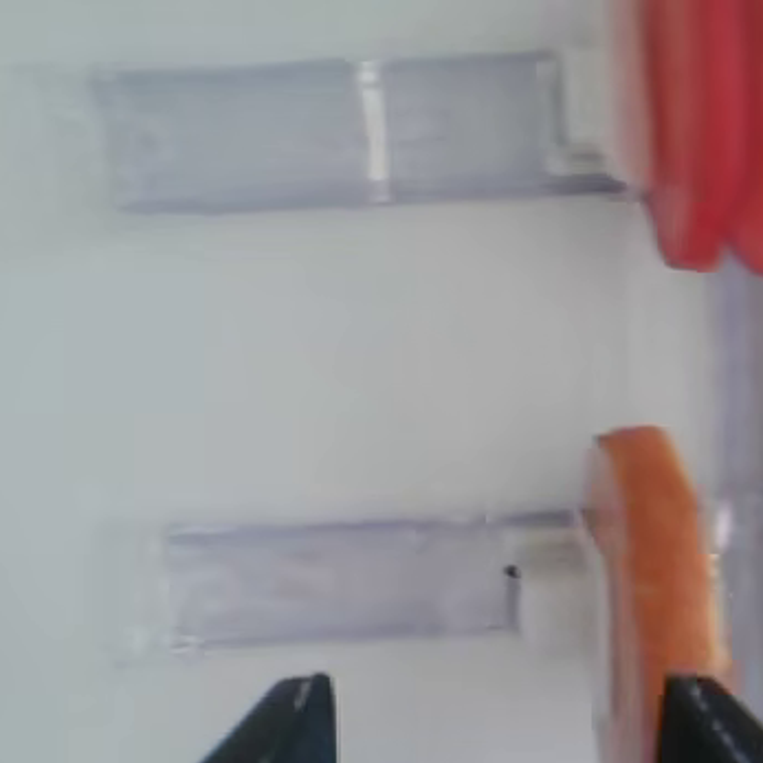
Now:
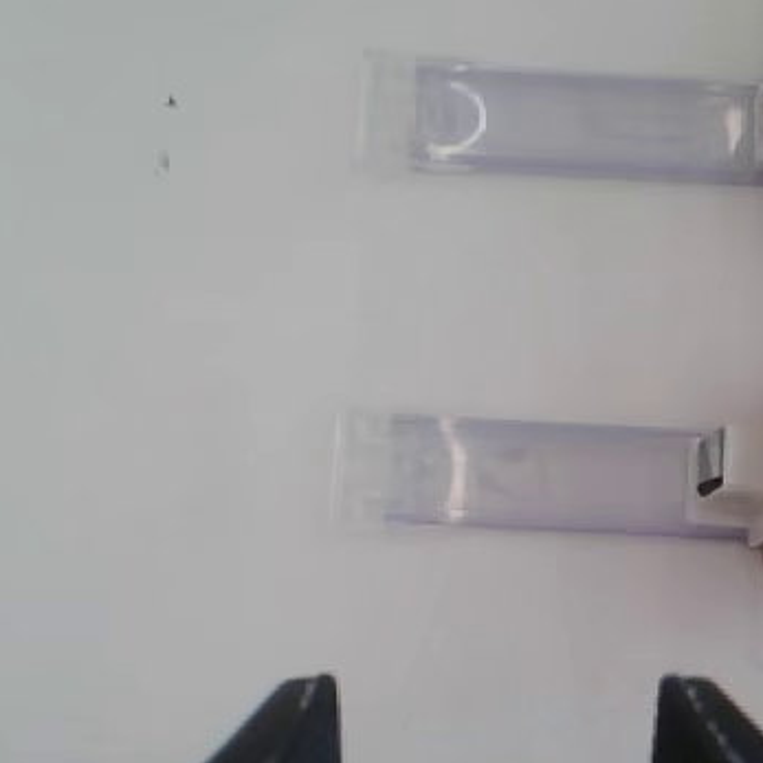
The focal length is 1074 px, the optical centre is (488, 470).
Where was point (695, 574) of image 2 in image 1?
[522, 661]
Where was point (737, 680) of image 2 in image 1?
[573, 757]
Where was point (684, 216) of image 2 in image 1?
[476, 249]
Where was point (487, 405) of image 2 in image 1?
[271, 510]
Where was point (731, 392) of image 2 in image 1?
[547, 461]
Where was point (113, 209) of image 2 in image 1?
out of view
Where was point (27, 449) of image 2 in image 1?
out of view
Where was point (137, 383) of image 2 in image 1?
out of view
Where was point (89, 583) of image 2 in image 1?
out of view
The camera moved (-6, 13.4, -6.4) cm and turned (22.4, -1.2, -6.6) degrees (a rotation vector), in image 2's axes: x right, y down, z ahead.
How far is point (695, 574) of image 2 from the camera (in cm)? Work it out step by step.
Same point in image 1: (522, 661)
Lens distortion: small
Without the rotation = (522, 661) rotated by (-22.4, 1.2, 6.6) degrees = (499, 1158)
Shift in y = 1158 - 574 = 584 px
Pixels from centre = 1158 - 470 = 688 px
Depth = (focal length * move down - pixels from centre * move ahead) / shift = (1074 * 13.4 - 688 * (-6.4)) / 584 = (14391.6 - (-4403.2)) / 584 = 18794.8 / 584 = 32.2 cm
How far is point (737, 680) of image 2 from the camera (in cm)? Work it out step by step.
Same point in image 1: (573, 757)
Lens distortion: small
Without the rotation = (573, 757) rotated by (-22.4, 1.2, 6.6) degrees = (548, 1302)
Shift in y = 1302 - 680 = 622 px
Pixels from centre = 1302 - 470 = 832 px
Depth = (focal length * move down - pixels from centre * move ahead) / shift = (1074 * 13.4 - 832 * (-6.4)) / 622 = (14391.6 - (-5324.8)) / 622 = 19716.4 / 622 = 31.7 cm
